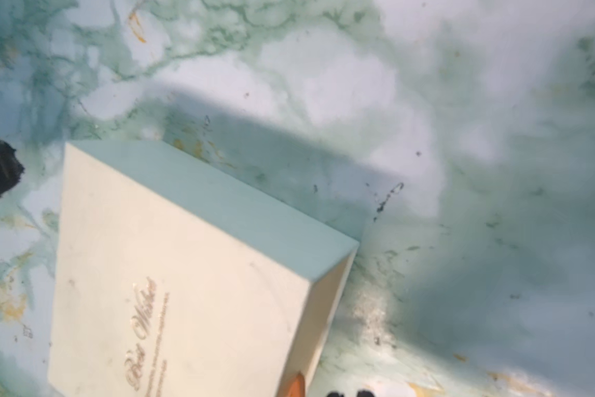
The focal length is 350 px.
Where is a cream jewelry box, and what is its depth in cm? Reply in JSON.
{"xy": [201, 277], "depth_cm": 9.9}
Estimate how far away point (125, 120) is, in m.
0.148
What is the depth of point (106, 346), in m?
0.121
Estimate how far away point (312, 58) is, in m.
0.114
